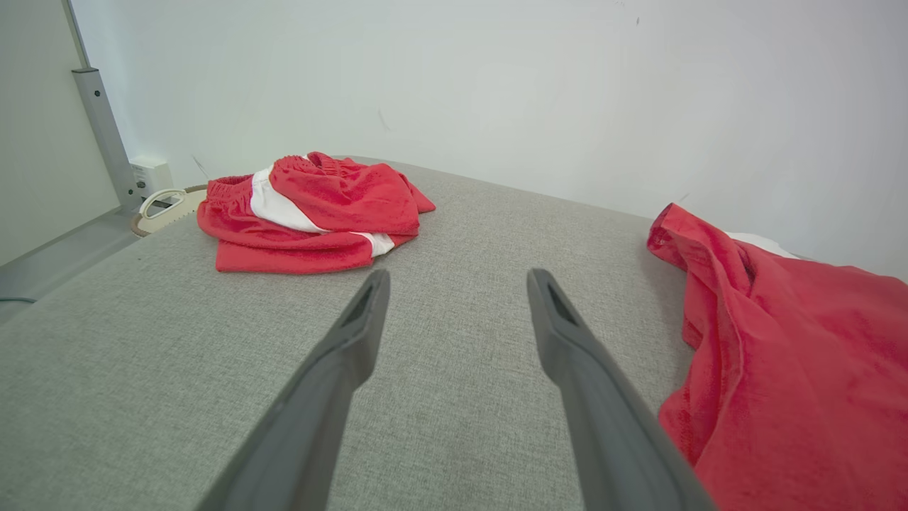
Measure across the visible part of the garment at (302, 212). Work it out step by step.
Real size ≈ 18.3 cm
Edges: (197, 212), (419, 212)
Size in pixels = 419 - 197 = 222 px
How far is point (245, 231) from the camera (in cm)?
26.4
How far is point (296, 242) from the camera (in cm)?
25.2
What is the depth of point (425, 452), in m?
0.170
